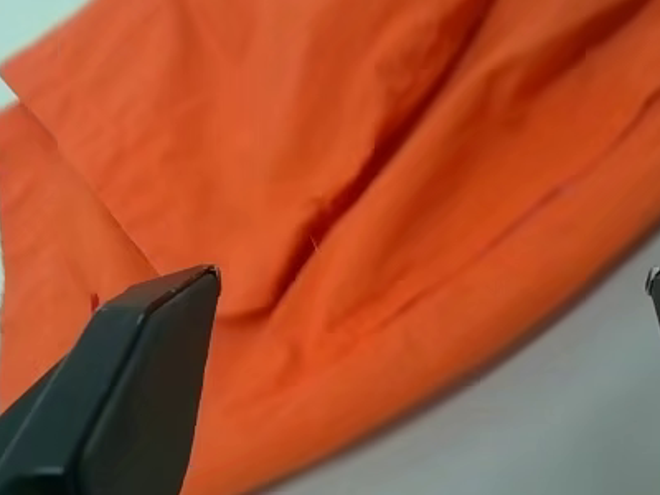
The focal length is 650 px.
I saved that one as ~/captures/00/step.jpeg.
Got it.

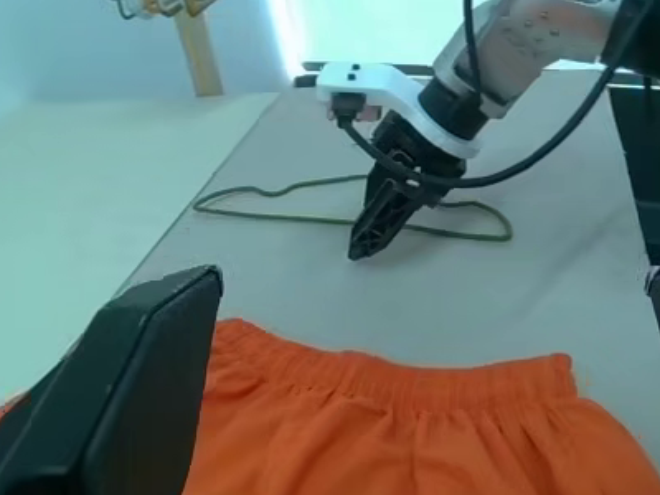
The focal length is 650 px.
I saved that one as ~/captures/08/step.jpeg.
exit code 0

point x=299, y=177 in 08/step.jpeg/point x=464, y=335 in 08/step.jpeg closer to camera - point x=464, y=335 in 08/step.jpeg
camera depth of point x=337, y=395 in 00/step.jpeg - 182 mm
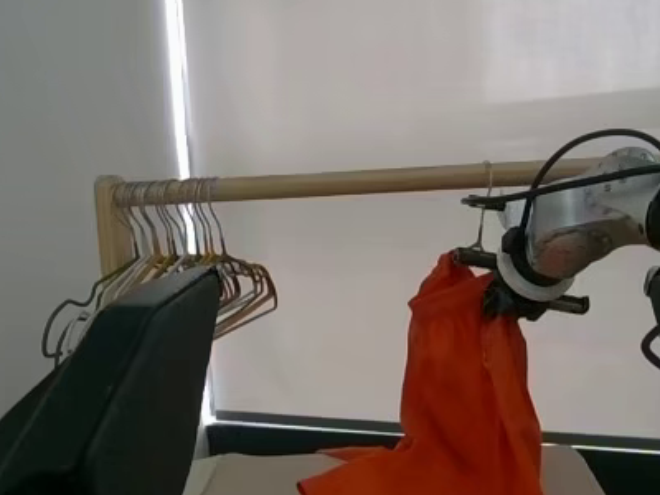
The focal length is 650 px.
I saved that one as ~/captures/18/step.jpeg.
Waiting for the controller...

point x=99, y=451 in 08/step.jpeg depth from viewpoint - 62 mm
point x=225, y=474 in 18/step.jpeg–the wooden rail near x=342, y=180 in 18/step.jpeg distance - 348 mm
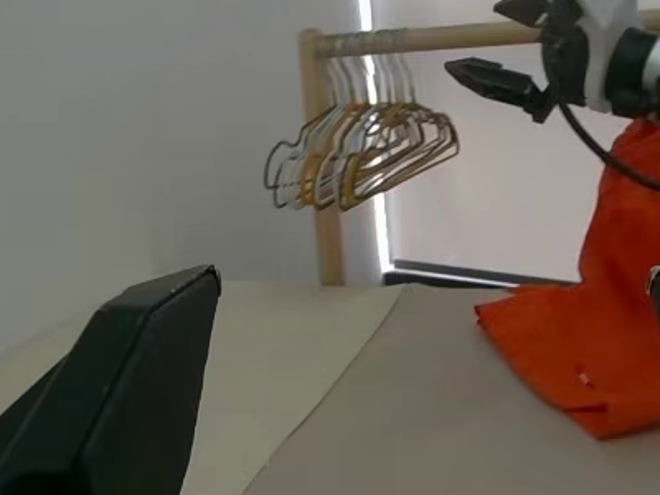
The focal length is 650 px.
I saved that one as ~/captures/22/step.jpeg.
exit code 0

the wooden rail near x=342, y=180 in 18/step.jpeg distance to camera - 737 mm
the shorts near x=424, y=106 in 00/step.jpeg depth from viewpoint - 226 mm
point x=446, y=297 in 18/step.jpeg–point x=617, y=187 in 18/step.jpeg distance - 191 mm
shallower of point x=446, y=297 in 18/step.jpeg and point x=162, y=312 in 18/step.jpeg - point x=162, y=312 in 18/step.jpeg
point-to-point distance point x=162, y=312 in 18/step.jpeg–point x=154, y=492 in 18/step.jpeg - 21 mm
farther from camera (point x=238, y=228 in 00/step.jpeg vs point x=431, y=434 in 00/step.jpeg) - point x=238, y=228 in 00/step.jpeg
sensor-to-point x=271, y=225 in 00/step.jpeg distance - 228 mm
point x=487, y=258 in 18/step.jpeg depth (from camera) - 549 mm
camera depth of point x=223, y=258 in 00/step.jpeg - 230 mm
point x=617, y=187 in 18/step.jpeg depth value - 432 mm
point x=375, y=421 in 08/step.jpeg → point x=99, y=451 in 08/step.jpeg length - 286 mm
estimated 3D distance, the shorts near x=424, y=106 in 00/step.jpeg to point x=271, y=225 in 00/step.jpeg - 68 mm
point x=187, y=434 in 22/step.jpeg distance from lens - 90 mm
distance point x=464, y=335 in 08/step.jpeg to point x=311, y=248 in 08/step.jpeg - 159 mm
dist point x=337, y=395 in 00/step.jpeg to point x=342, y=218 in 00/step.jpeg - 64 mm
